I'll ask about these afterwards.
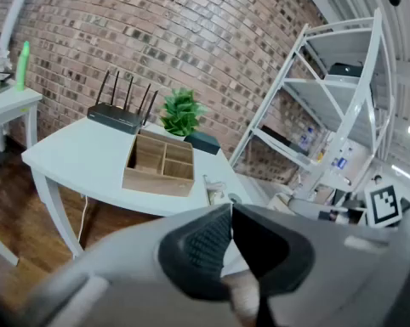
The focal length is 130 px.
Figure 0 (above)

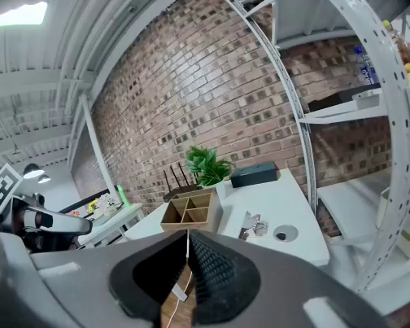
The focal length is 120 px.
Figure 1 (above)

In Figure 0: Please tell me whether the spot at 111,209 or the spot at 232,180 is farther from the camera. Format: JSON {"estimate": "spot at 232,180"}
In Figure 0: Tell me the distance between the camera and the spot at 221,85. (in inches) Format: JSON {"estimate_in": 27.6}
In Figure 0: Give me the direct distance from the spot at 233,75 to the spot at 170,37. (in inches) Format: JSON {"estimate_in": 17.5}
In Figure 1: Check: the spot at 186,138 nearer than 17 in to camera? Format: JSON {"estimate": false}
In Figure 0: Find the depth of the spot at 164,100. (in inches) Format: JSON {"estimate_in": 27.9}
